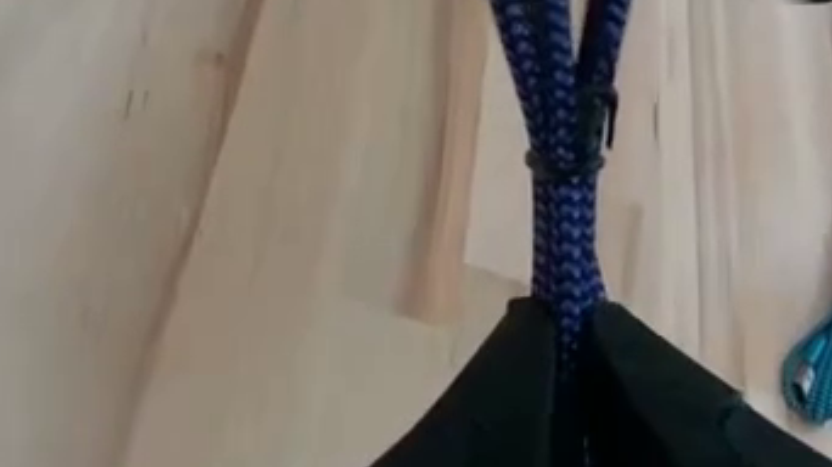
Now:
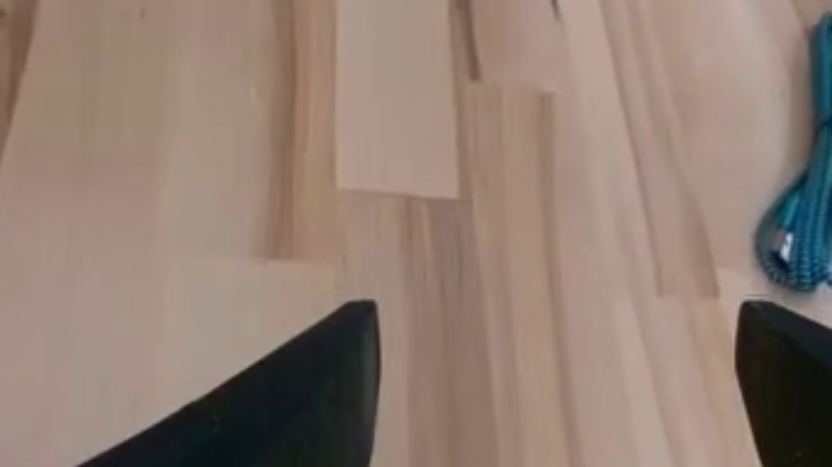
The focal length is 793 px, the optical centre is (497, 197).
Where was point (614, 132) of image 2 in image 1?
[686, 252]
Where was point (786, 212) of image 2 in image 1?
[813, 350]
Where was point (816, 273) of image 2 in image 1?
[828, 411]
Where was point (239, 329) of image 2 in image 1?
[373, 374]
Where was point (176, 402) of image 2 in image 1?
[318, 428]
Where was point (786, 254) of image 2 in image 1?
[807, 388]
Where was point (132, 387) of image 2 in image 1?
[287, 410]
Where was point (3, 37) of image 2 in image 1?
[219, 78]
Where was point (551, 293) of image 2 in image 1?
hidden
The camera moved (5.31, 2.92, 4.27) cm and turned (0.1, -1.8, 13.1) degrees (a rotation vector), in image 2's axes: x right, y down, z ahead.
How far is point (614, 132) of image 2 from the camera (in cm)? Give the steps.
Match in image 1: (686, 252)
Lens distortion: small
With the camera's turn undone = (686, 252) rotated by (-0.1, 1.8, -13.1) degrees = (720, 206)
Disparity in x = 720 - 614 = 106 px
Pixels from centre = 720 - 497 = 223 px
Depth = (focal length × move right - pixels from centre × move ahead) / disparity = (793 × 5.31 - 223 × 4.27) / 106 = (4210.83 - 952.21) / 106 = 3258.62 / 106 = 30.7 cm
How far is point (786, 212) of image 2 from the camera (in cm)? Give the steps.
Match in image 1: (813, 350)
Lens distortion: small
With the camera's turn undone = (813, 350) rotated by (-0.1, 1.8, -13.1) degrees = (869, 274)
Disparity in x = 869 - 786 = 83 px
Pixels from centre = 869 - 497 = 372 px
Depth = (focal length × move right - pixels from centre × move ahead) / disparity = (793 × 5.31 - 372 × 4.27) / 83 = (4210.83 - 1588.44) / 83 = 2622.39 / 83 = 31.6 cm
